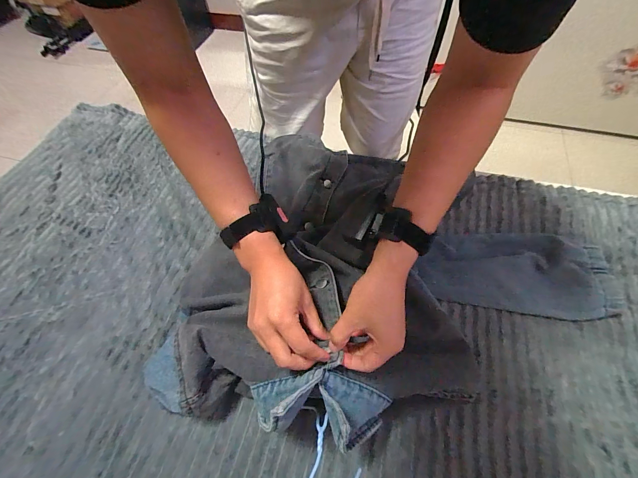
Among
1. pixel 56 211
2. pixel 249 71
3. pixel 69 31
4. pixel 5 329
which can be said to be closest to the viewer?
pixel 5 329

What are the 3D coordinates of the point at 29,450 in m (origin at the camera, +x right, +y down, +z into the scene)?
(-0.399, 0.292, 0.409)

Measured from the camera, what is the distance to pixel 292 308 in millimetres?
313

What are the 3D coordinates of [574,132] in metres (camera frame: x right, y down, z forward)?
(1.130, -0.470, 1.314)

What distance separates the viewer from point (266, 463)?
384mm

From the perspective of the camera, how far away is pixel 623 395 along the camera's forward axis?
1.349 feet

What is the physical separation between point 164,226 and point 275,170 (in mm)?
244

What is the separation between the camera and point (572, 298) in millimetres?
462

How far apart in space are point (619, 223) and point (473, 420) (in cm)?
45.0

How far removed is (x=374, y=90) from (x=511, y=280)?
16.54 inches

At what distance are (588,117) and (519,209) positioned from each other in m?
1.148

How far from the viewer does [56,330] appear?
48.4 cm

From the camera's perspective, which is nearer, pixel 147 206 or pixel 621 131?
pixel 147 206

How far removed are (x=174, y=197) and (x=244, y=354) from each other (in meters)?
0.400

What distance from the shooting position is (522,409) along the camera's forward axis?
40.6cm

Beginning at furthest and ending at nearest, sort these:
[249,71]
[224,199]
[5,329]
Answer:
[249,71]
[5,329]
[224,199]

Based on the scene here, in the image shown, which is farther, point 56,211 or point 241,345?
point 56,211

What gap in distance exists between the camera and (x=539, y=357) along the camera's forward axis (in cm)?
44.3

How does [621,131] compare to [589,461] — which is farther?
[621,131]

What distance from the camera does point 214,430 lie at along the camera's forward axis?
409mm

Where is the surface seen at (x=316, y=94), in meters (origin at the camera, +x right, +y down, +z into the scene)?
(-0.005, -0.290, 0.594)

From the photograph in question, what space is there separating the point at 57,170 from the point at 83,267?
28.5 cm

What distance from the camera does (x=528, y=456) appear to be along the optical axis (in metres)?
0.378
